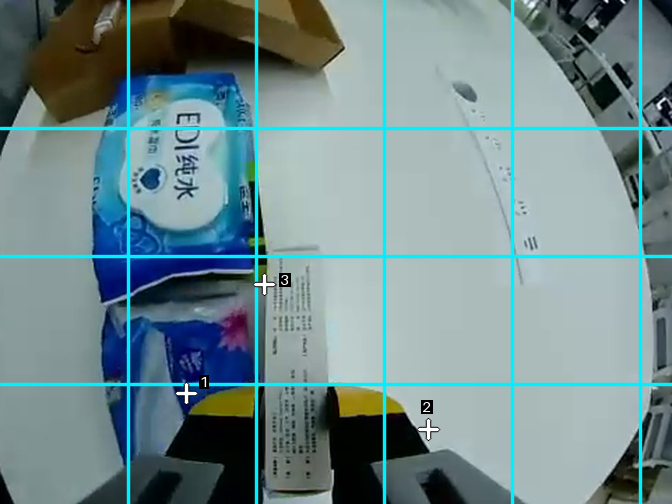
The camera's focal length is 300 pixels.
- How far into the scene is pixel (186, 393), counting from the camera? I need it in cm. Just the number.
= 11.8
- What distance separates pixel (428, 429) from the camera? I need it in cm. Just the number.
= 19.8
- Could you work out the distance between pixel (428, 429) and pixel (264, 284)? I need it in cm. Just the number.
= 17.4
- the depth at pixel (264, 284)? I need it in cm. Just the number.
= 19.7
